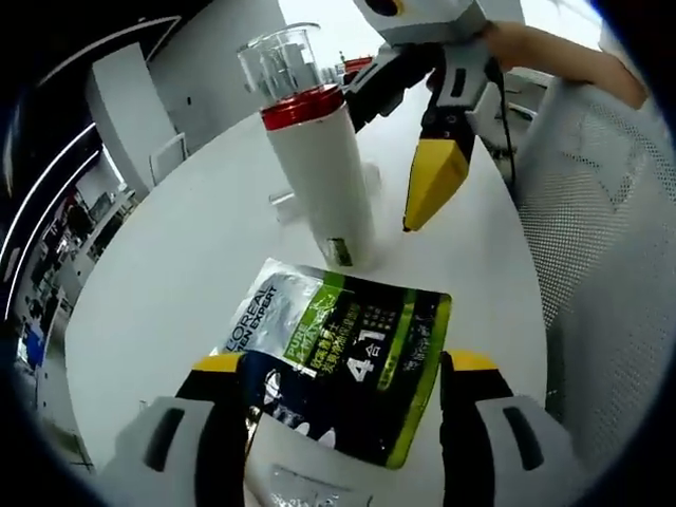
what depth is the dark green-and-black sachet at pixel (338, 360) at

0.124 metres

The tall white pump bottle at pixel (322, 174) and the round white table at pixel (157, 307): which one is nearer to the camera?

the tall white pump bottle

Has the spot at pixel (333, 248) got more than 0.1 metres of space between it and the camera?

yes

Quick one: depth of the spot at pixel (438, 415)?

0.092 metres

